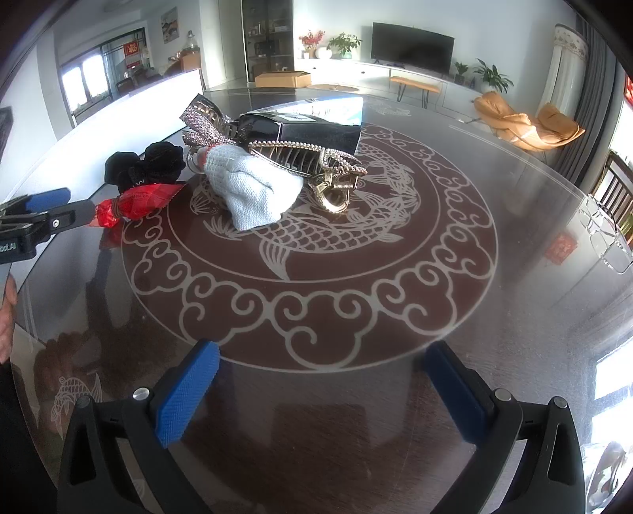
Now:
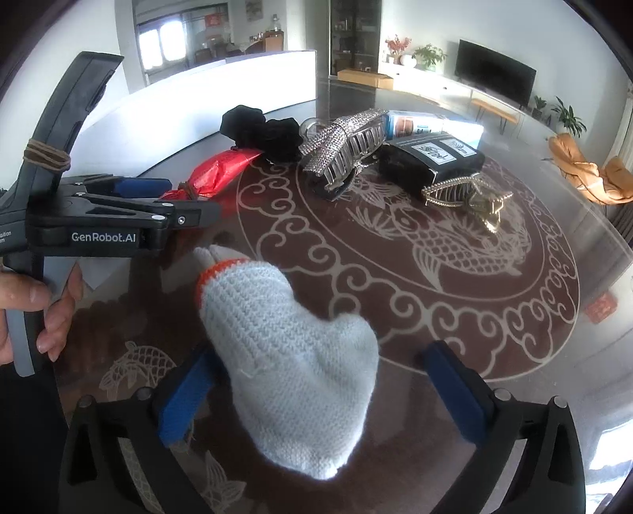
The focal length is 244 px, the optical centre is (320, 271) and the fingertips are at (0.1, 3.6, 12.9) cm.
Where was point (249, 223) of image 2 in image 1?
[128, 256]
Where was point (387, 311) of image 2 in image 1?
[229, 312]
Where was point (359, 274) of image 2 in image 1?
[205, 281]
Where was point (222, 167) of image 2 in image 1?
[106, 212]
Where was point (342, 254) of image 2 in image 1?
[193, 266]
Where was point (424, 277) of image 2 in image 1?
[269, 270]
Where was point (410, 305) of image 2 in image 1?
[252, 301]
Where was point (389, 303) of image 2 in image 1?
[230, 304]
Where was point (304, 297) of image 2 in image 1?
[160, 314]
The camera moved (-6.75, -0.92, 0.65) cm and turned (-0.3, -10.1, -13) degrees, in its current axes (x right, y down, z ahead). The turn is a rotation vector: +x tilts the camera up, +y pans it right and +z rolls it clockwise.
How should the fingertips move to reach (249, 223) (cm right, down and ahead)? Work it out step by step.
In image 1: (128, 256)
Lens distortion: too large to triangulate
Depth ≈ 16.8 cm
Right of the camera ≈ -5.2 cm
Down from the camera ≈ -3.5 cm
Offset = (right, down, depth) − fingertips = (-5.2, -3.5, 16.8) − (0.1, 3.6, 12.9) = (-5.3, -7.1, 3.9) cm
Would the fingertips close on that exact spot? no
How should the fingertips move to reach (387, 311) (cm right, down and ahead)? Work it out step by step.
In image 1: (229, 312)
Lens distortion: small
Corrected for the turn = (229, 312) rotated by (0.3, 10.1, 13) degrees = (269, 293)
Parallax in x = 269 − 387 = -118 px
Pixels from centre = 269 − 320 = -51 px
Depth = (focal length × move right − pixels from centre × move ahead) ÷ parallax = (244 × (-6.75) − (-51) × 0.65) ÷ (-118) = (-1647 − (-33.15)) ÷ (-118) = -1613.85 ÷ (-118) = 13.7 cm
Right of the camera = (x − centre x) × depth ÷ focal length = (387 − 320) × 13.7 ÷ 244 = 3.8 cm
Down from the camera = (y − centre y) × depth ÷ focal length = (311 − 271) × 13.7 ÷ 244 = 2.2 cm
Offset = (right, down, depth) − fingertips = (3.8, 2.2, 13.7) − (0.1, 3.6, 12.9) = (3.7, -1.4, 0.8) cm
Would the fingertips close on that exact spot? maybe
